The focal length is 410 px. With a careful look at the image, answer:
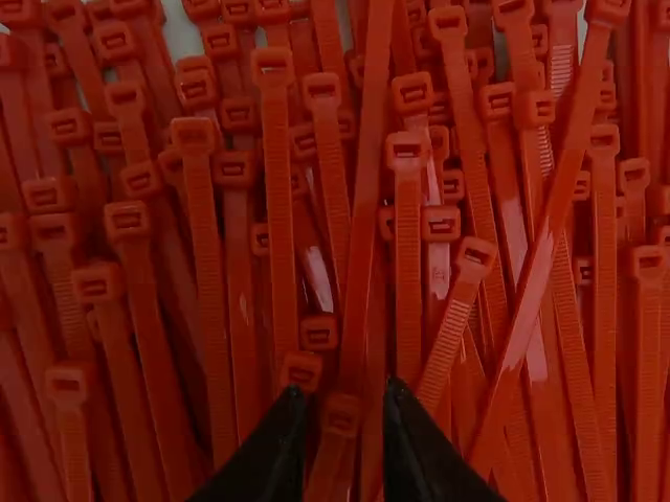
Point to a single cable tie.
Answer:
(340,417)

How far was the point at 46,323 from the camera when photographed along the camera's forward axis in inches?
3.65

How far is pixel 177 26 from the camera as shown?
0.363 feet

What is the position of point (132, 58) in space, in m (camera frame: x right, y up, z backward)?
(-0.054, 0.051, -0.104)

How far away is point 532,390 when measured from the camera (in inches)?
4.20

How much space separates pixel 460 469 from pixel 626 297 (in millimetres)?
78

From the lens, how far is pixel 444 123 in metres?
0.104

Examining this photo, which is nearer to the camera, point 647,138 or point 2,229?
point 2,229

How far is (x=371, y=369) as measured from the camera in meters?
0.099

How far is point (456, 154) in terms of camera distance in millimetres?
103

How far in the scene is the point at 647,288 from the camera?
0.107 meters

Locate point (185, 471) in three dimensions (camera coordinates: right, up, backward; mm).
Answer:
(-38, -52, -97)

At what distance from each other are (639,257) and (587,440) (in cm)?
5.1

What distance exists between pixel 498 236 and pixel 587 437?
0.060 meters

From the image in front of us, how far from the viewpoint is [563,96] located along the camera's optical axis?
10.5 centimetres

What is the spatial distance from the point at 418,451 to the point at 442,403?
3.2cm
